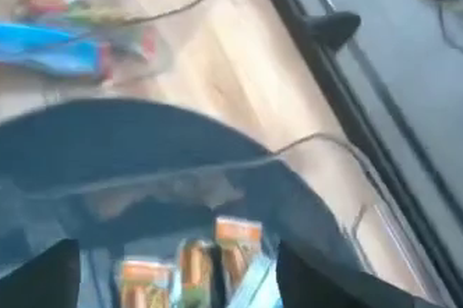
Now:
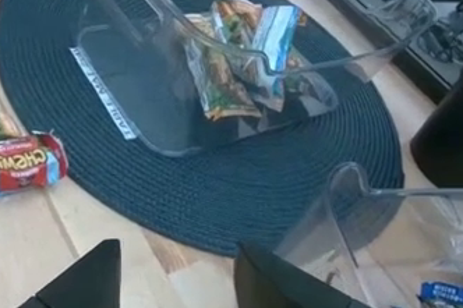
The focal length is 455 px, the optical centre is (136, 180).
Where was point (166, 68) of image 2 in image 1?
out of view
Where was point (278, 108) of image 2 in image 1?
out of view
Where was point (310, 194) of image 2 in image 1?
out of view
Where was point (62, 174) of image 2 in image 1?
out of view
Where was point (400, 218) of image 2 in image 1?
out of view
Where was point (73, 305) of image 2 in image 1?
on the gripper
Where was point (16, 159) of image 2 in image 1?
out of view
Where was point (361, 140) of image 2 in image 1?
out of view
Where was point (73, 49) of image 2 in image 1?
out of view
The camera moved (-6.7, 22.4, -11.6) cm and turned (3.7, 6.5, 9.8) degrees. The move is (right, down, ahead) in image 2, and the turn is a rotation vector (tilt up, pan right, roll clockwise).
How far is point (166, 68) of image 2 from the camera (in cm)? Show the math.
Same point in image 1: out of view, so can't triangulate
Depth: about 27.6 cm
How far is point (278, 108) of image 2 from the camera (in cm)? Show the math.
Same point in image 1: out of view, so can't triangulate
Depth: about 36.0 cm
